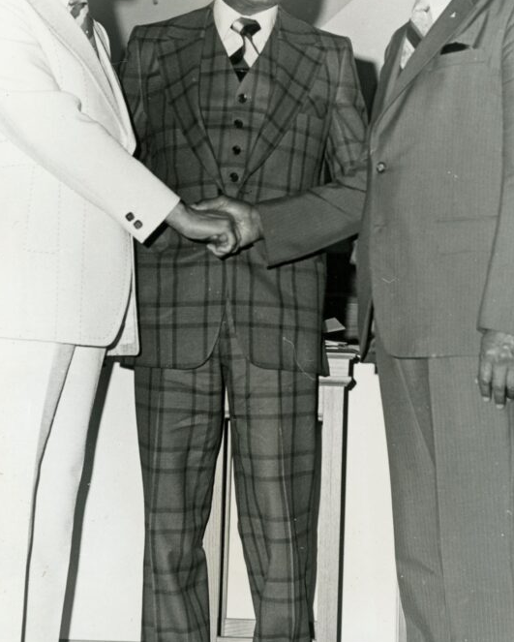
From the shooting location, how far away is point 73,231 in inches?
84.8

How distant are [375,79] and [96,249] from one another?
5.59ft

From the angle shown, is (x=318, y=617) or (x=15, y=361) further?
(x=318, y=617)

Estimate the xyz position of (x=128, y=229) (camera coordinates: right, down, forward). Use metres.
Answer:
(-0.25, -0.18, 2.21)

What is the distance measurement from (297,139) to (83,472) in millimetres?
1021

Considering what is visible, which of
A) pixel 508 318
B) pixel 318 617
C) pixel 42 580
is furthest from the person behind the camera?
pixel 318 617

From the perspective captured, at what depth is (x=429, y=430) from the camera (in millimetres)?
2107

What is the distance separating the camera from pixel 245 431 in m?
2.44

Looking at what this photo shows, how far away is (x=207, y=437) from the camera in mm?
2466

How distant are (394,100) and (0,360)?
86 centimetres

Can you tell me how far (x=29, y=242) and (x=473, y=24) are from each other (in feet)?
2.92

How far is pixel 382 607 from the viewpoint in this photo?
295 cm

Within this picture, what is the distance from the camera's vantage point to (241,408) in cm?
244

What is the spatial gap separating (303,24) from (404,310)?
32.7 inches

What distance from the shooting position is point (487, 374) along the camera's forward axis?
1902 millimetres

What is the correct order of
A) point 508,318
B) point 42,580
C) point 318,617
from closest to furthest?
point 508,318
point 42,580
point 318,617

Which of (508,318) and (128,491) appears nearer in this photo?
(508,318)

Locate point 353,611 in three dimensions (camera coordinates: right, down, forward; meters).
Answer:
(0.24, 0.73, 2.95)

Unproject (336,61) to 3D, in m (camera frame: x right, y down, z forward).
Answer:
(0.18, -0.58, 2.54)

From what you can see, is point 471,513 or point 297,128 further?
point 297,128

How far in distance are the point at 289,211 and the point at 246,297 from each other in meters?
0.20

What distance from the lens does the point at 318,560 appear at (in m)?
2.70

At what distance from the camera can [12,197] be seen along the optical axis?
210 centimetres
